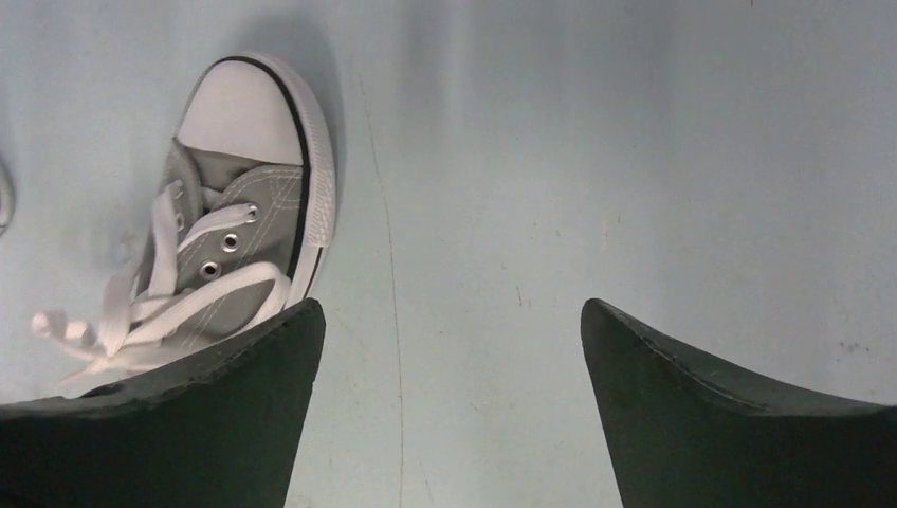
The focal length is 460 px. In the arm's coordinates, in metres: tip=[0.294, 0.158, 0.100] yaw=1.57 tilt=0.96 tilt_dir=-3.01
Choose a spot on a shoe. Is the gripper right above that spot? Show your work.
Shoe: pixel (241, 232)
Going straight down, the gripper lands at: (488, 299)
Error right in the image ≈ -0.114 m
Error up in the image ≈ 0.035 m
Image right, in the arm's axes = (cos(yaw), sin(yaw)) = (cos(1.57), sin(1.57)) = (0.001, 1.000)
Image up, in the arm's axes = (-sin(yaw), cos(yaw)) = (-1.000, 0.001)
Move = error right × image right + error up × image up = -0.114 × (0.001, 1.000) + 0.035 × (-1.000, 0.001) = (-0.035, -0.114) m
Goal = tip + move = (0.294, 0.158) + (-0.035, -0.114) = (0.259, 0.044) m
Distance to move = √((-0.035)² + (-0.114)²) = 0.119 m
Lined up (within 0.02 m)? 0.119 ≥ 0.02, so no
